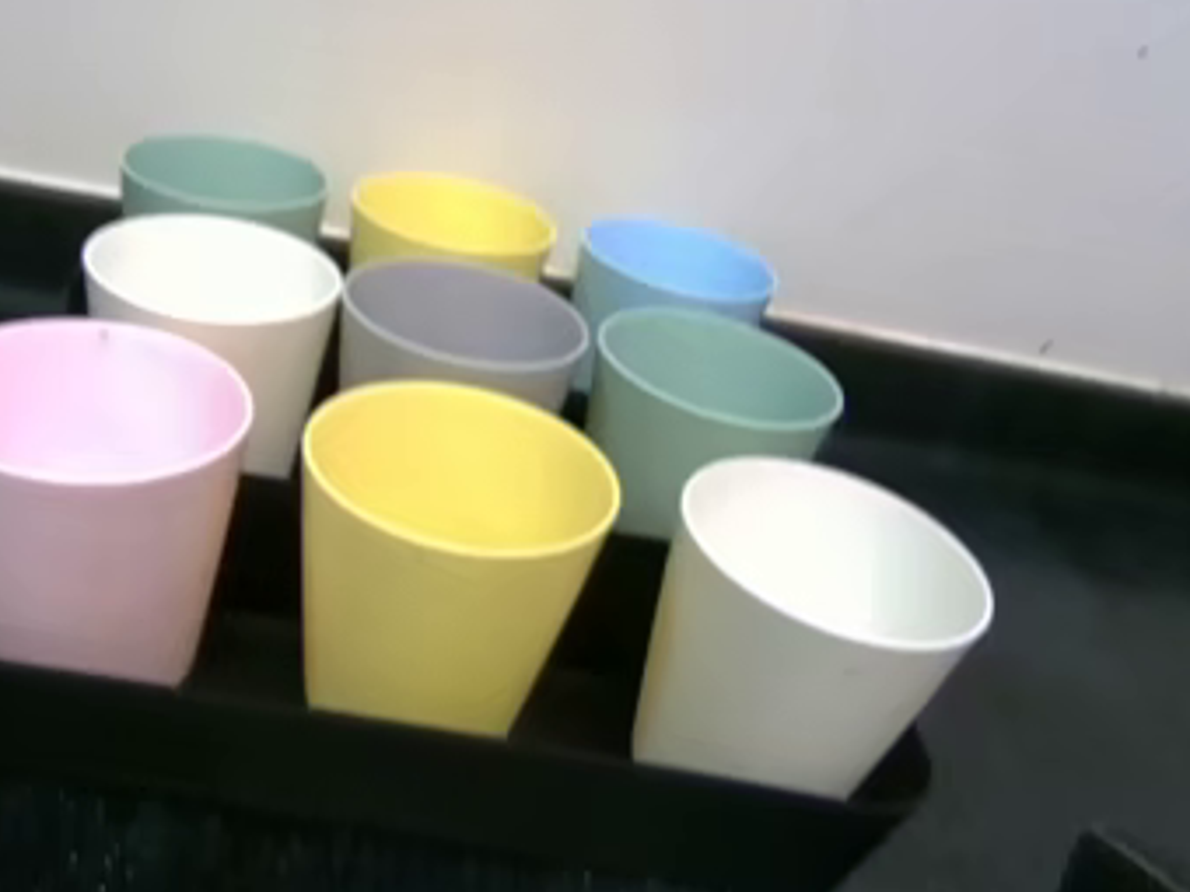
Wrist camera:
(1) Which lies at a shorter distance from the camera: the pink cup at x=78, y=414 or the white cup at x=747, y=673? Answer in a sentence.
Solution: Of the white cup at x=747, y=673 and the pink cup at x=78, y=414, the one nearer the lens is the white cup.
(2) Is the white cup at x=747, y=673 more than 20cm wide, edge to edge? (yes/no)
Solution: No
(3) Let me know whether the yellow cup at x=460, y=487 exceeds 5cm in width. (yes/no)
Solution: Yes
